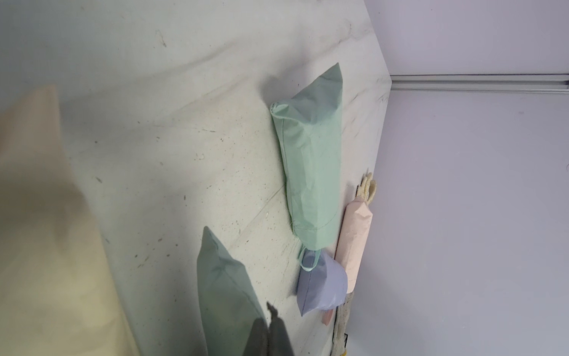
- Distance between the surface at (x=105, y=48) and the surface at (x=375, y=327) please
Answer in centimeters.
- 88.1 cm
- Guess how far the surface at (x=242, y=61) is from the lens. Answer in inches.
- 7.1 in
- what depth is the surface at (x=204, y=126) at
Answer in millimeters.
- 160 mm
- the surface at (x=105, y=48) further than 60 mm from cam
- yes
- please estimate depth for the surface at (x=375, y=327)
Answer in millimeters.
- 767 mm
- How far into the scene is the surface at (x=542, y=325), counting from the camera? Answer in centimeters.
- 60.5 cm
